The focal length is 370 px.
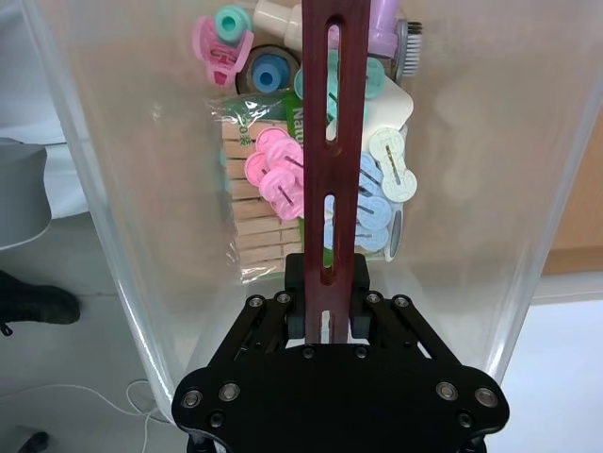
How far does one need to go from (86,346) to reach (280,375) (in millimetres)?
1260

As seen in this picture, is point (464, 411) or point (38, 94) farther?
point (38, 94)

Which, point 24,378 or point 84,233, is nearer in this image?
point 84,233

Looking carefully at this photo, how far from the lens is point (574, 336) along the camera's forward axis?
374 millimetres

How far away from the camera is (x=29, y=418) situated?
130.6 cm

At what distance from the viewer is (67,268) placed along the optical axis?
3.320ft

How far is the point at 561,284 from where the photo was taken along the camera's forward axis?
37.2 centimetres

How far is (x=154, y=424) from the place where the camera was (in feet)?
4.219

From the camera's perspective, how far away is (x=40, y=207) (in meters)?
0.369

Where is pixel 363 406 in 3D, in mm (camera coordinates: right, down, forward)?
(18, 51, 104)

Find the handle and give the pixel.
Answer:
(327,141)

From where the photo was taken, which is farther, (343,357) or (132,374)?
(132,374)

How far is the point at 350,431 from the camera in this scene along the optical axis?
9.8 cm

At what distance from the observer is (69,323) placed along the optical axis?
1.048 m

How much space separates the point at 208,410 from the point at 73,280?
43.77 inches

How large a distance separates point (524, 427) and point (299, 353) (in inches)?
18.06

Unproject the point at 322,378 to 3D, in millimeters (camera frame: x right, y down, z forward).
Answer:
(7, 47, 113)

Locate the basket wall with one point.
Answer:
(104, 236)

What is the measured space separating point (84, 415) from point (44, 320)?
1.586 ft
